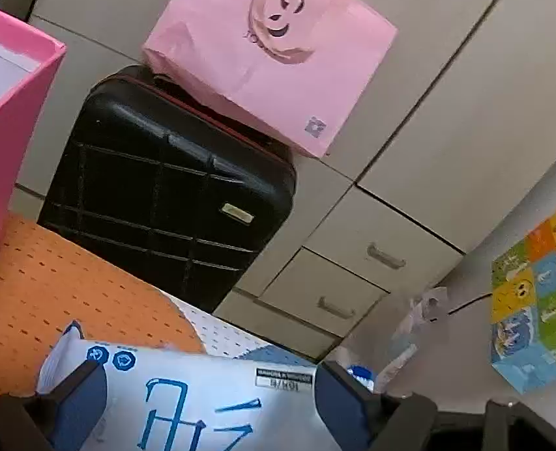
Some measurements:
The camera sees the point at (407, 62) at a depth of 0.824 m.
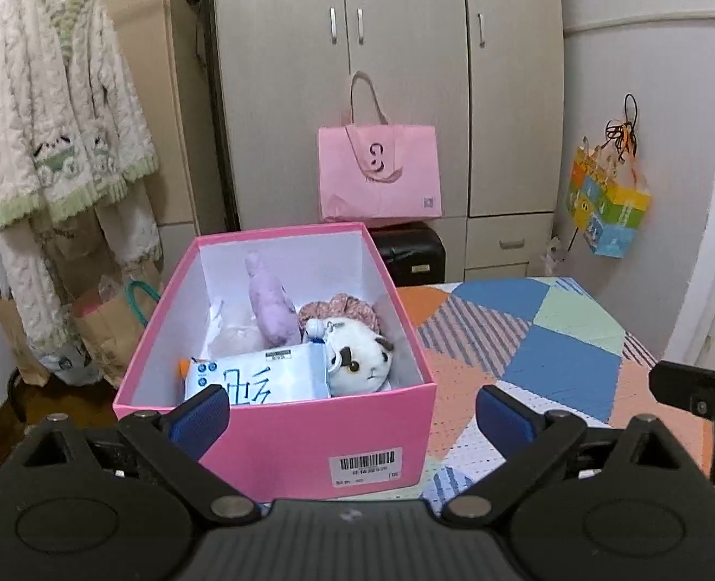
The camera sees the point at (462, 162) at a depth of 1.159 m.
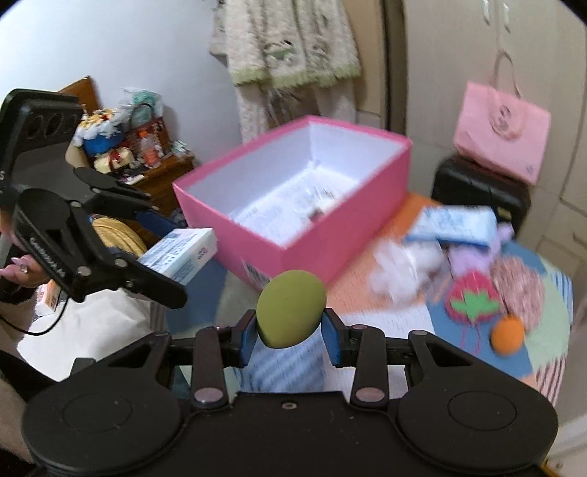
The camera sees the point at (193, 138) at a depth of 1.427 m.
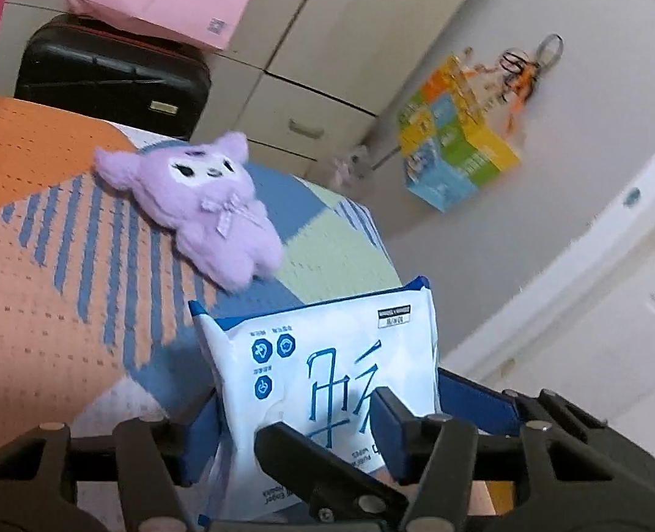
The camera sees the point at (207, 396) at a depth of 0.131 m.
